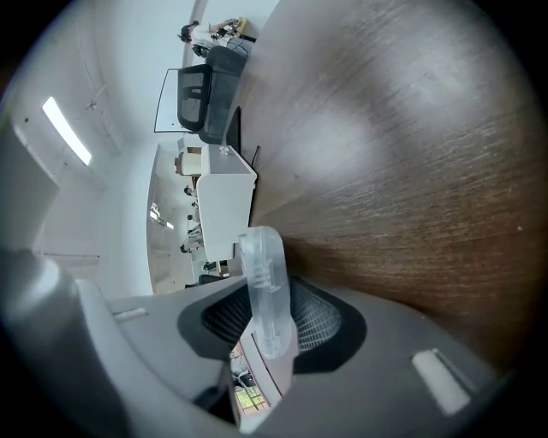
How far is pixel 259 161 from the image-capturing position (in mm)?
178

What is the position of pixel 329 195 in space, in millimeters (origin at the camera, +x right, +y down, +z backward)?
(36, -13, -81)

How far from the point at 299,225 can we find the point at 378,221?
0.064m

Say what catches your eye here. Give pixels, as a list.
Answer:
- calculator (267, 294)

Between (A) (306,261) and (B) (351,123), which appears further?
(A) (306,261)

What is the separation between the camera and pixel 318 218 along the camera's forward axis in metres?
0.091

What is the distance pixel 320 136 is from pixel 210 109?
72.5 centimetres

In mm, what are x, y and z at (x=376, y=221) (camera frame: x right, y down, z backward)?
(52, 3, -56)

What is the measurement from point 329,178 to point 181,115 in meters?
0.826

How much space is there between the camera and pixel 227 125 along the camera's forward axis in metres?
0.439

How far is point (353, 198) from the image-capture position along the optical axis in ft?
0.217

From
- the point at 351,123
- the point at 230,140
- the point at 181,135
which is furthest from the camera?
the point at 181,135

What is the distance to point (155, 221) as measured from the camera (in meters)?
3.699

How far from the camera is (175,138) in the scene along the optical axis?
94.98 inches

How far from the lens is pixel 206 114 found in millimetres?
518

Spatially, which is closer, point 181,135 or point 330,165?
point 330,165

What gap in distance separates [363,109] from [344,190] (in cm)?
4.9

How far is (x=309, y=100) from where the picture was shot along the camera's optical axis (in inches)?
3.25
